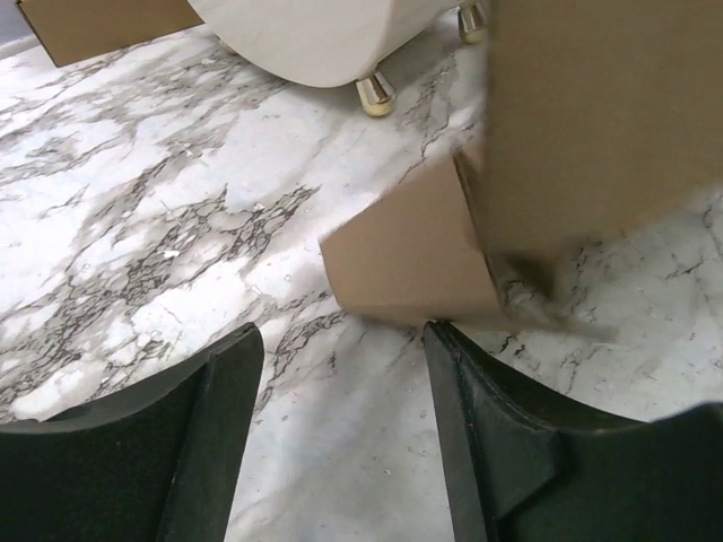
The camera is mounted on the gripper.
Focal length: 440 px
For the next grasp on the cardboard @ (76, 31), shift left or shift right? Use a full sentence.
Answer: In this image, the cardboard @ (76, 31) sits on the gripper's left.
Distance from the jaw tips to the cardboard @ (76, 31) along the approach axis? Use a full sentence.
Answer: To be level with the cardboard @ (76, 31), the gripper must still advance 0.304 m.
